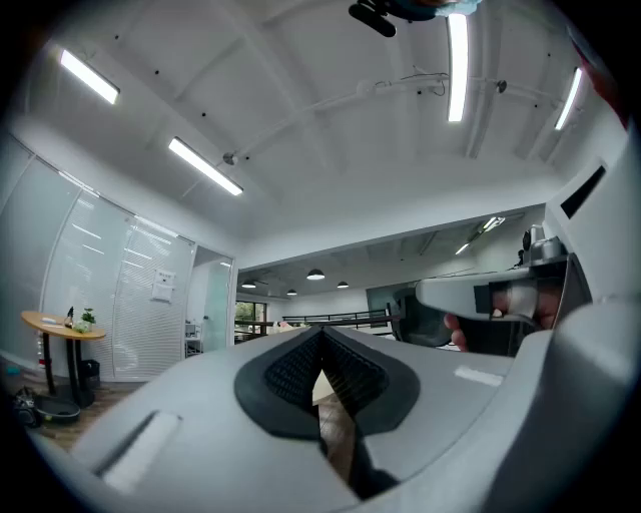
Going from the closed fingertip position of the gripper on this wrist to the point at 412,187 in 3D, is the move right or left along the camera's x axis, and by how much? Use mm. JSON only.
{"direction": "right", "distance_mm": 1586}

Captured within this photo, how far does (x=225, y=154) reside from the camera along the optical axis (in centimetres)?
144.9

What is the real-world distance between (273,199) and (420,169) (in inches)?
124.08

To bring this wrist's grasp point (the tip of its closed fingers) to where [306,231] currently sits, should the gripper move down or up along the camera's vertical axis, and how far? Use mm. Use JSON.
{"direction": "up", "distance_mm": 478}

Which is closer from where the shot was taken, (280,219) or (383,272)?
(280,219)

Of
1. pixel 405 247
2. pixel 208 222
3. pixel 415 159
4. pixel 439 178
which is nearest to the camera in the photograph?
pixel 439 178

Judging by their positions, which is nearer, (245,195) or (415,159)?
(415,159)

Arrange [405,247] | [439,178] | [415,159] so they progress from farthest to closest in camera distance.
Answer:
[405,247]
[415,159]
[439,178]

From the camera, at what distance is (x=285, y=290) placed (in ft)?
23.542

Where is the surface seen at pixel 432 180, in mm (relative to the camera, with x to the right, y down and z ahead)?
(1970, -1299, 2169)

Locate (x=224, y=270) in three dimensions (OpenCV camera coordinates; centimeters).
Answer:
(-217.2, 36.2, 308.4)

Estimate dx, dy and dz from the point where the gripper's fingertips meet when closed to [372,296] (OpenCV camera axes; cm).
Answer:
(254.7, 204.6, 706.8)

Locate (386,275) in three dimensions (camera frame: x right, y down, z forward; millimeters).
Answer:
(3203, 1031, 7046)

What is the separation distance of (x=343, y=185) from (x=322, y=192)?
45.9 cm

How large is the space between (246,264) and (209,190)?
1.802 meters

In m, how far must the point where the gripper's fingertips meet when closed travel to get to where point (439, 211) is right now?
2.731

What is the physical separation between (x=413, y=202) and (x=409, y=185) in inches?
15.02

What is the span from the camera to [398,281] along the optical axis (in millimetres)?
6784

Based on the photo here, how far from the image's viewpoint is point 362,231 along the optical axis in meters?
2.411

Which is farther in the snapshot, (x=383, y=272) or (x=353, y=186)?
(x=383, y=272)

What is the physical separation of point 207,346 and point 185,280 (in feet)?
4.877

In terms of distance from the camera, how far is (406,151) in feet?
7.943

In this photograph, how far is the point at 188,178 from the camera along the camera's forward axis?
218.0cm

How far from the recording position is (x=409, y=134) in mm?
2087

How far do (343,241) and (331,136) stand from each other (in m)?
1.849

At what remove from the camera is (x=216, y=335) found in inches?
100.90

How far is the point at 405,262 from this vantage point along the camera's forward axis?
22.731ft
